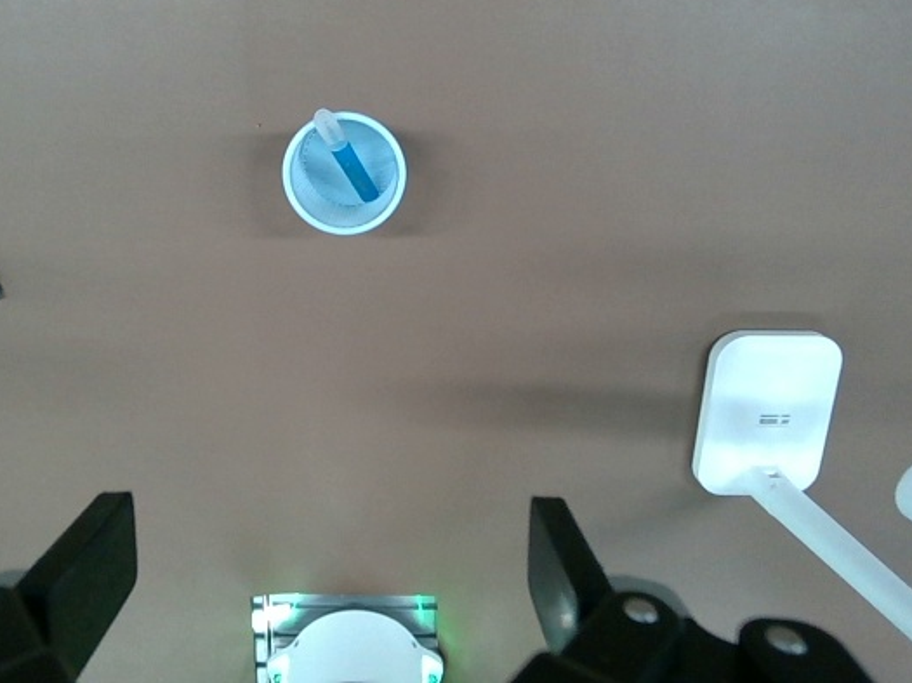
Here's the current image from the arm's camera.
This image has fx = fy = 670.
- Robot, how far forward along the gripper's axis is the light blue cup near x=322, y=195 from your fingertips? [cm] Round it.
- ~43 cm
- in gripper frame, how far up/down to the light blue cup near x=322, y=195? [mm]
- 74 mm up
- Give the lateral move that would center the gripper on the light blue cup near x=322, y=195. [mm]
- 37 mm left
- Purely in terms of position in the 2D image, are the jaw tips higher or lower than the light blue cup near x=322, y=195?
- lower
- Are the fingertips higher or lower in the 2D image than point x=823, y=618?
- higher
